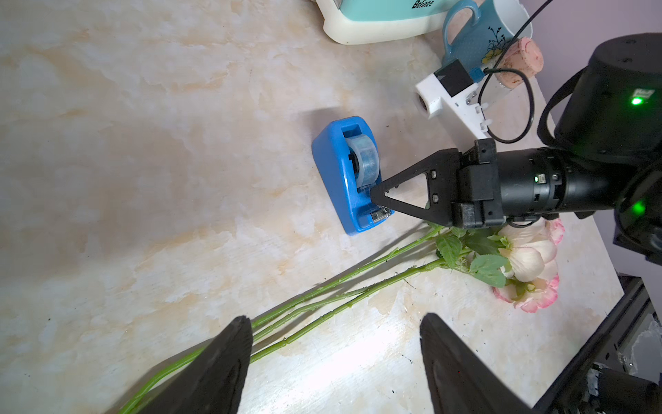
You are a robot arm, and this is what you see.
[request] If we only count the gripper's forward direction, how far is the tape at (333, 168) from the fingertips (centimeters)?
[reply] approximately 17.2 centimeters
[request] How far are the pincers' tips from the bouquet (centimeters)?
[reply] approximately 31.8 centimeters
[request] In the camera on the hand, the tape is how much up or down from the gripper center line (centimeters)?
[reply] 0.4 centimeters up
